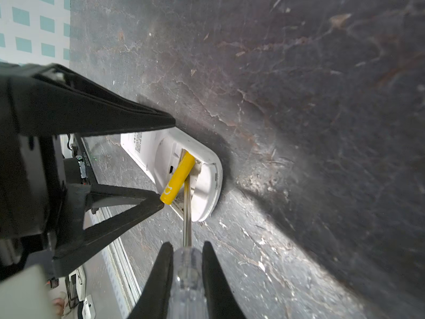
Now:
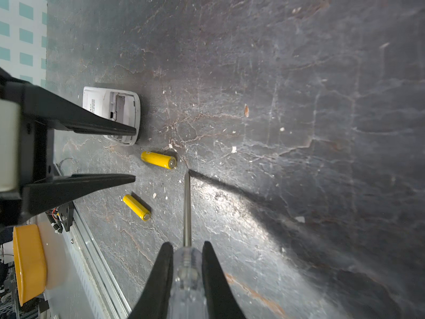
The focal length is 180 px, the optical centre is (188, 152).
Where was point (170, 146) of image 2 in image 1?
[260, 266]
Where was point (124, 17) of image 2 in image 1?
[212, 10]
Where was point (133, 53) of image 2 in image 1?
[219, 85]
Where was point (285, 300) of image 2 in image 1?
out of view
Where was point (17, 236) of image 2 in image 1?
hidden
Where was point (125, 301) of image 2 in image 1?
out of view
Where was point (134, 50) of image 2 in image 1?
[223, 83]
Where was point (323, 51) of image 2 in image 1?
out of view
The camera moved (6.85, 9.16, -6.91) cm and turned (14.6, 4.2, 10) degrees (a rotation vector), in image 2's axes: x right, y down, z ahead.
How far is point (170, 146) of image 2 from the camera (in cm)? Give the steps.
Match in image 1: (260, 266)
Lens distortion: small, but non-square pixels can throw off triangulation
Depth ≈ 16.7 cm
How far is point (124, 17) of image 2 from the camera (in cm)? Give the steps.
Match in image 1: (212, 10)
Lens distortion: small, but non-square pixels can throw off triangulation
Depth ≈ 21.1 cm
